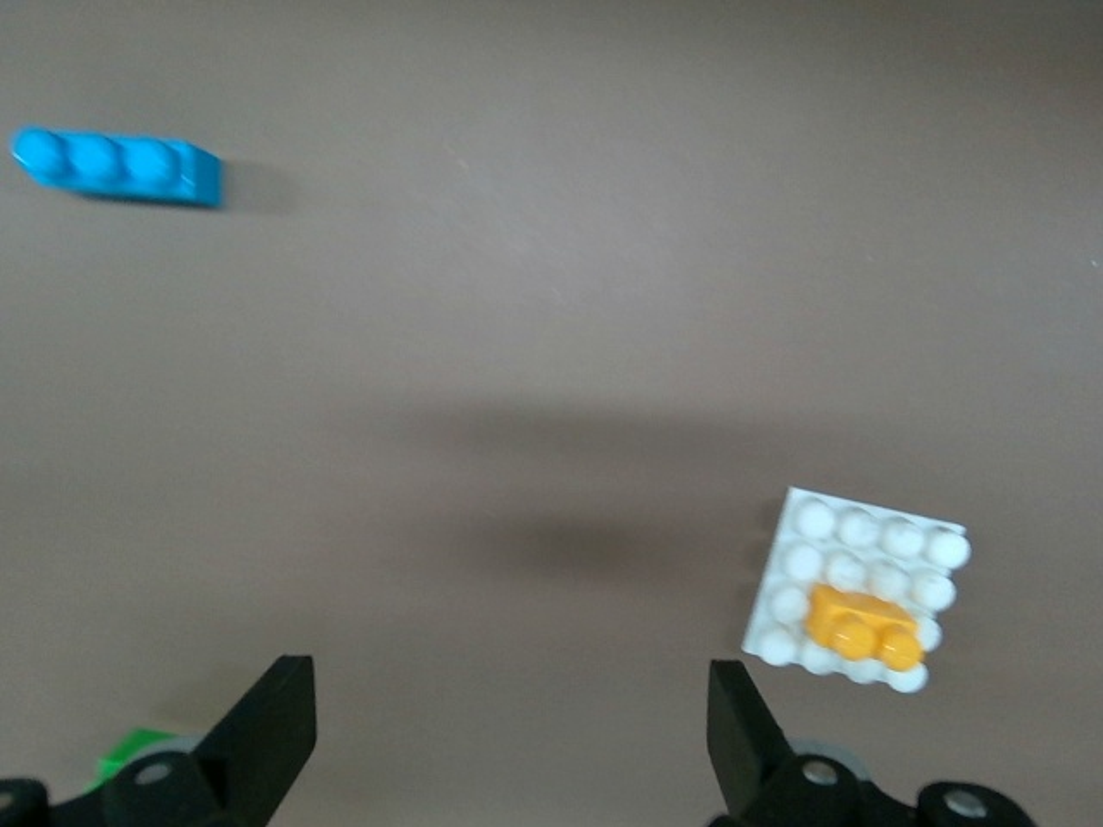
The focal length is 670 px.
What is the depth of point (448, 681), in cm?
49.1
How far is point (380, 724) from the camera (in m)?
0.496
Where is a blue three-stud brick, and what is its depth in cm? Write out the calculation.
Position in the image: (131, 167)
Opposite edges: (114, 197), (119, 136)
Span in the image = √((119 - 114)² + (197 - 136)²) = 61 px
Actual span ≈ 3.4 cm
Distance = focal length × actual span / span in the image = 670 × 3.4 / 61 = 37.3 cm
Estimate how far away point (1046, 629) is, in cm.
48.8
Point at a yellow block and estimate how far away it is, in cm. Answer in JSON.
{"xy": [864, 628], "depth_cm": 43.1}
